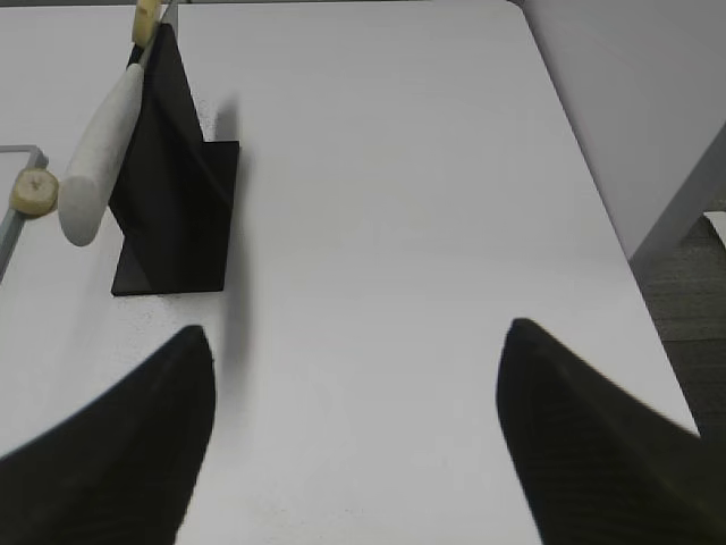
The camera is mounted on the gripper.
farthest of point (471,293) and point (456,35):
point (456,35)
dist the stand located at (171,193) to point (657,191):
334 millimetres
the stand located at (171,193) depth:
382 millimetres
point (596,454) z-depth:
78 millimetres
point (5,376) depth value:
365 millimetres
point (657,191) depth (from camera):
387 millimetres
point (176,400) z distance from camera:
96 millimetres
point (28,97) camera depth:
530 millimetres
